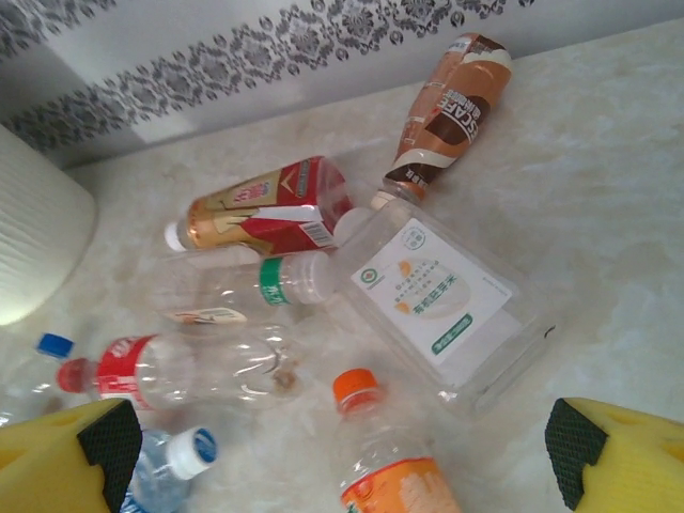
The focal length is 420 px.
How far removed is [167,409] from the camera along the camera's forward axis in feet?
1.198

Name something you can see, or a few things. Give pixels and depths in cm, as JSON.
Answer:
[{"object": "crowded plastic bottles", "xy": [268, 214], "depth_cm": 33.8}, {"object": "orange-capped bottle", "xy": [395, 482], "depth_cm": 21.6}]

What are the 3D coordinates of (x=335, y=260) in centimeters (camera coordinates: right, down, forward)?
(-0.5, -0.1, 30.6)

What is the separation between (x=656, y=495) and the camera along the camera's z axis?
0.063 metres

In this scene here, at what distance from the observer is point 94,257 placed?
0.533m

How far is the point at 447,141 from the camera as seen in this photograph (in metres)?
0.326

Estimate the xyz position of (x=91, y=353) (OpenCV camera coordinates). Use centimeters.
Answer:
(-26.8, 9.9, 44.6)

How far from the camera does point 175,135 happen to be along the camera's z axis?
58.8 centimetres

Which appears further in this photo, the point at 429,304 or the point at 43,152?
the point at 43,152

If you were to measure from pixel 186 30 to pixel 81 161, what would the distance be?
36.0 centimetres

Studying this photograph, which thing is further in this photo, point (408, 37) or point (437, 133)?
point (408, 37)

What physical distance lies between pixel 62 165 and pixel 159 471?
61.5 cm

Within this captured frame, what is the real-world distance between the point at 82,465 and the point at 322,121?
1.431 ft

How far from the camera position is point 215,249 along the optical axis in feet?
1.219

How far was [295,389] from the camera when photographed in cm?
32.2

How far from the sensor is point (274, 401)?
1.069 ft

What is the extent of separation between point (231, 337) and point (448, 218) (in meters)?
0.205

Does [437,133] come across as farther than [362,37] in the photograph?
No
